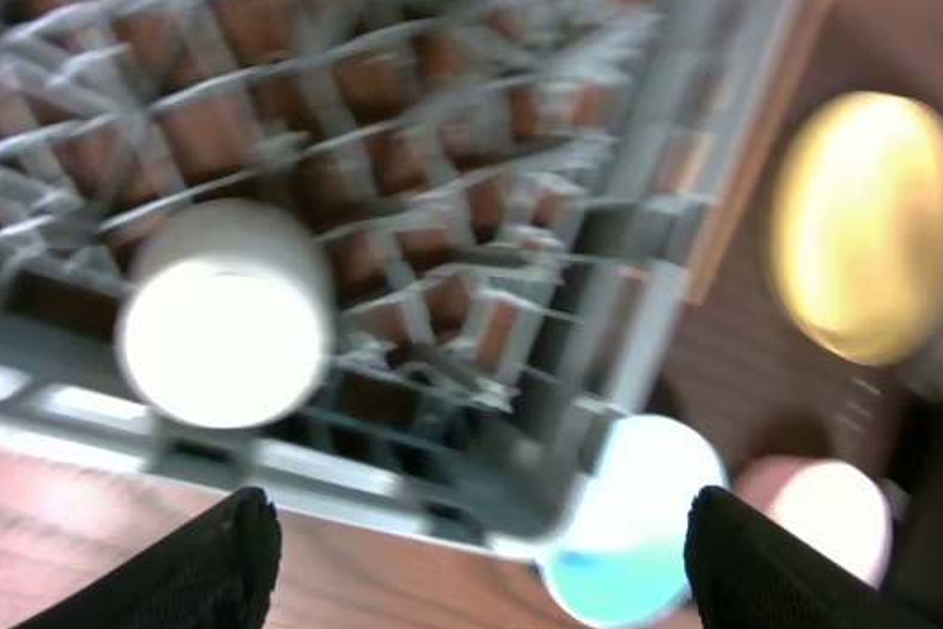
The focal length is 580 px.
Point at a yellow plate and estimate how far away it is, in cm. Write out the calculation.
Location: (872, 190)
Endpoints: (844, 356), (892, 98)
Apparent size = √((892 − 844)² + (356 − 98)²) = 262 px
Real size ≈ 18.3 cm
Distance from the camera = focal length × real size ÷ apparent size = 580 × 18.3 ÷ 262 = 40.5 cm
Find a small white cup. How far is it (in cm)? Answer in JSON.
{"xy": [225, 324], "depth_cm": 17.2}
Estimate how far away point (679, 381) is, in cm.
37.6
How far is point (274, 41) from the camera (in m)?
0.259
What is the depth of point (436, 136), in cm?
28.7
